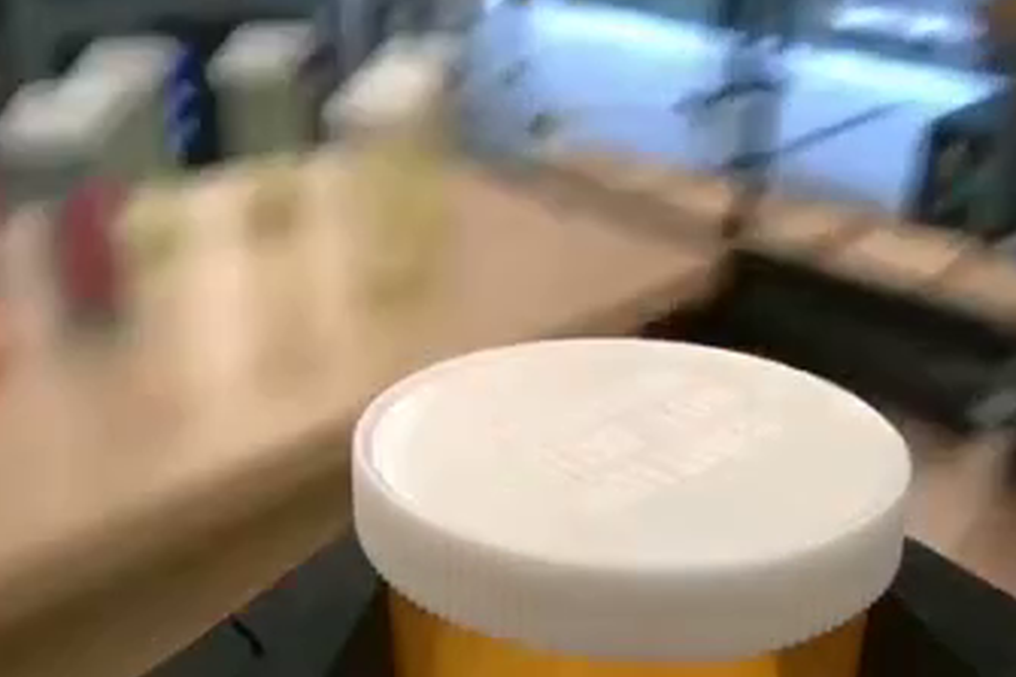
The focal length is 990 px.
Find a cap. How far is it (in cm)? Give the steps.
Location: (629, 493)
Opposite edges: (357, 485), (902, 513)
Size in pixels = sqrt((902 - 357)**2 + (513 - 485)**2) = 546 px
Real size ~ 4.2 cm
Distance = focal length * real size / size in pixels = 990 * 4.2 / 546 = 7.6 cm
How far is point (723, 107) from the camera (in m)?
3.764
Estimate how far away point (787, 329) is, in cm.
36.1
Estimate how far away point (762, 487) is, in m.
0.076
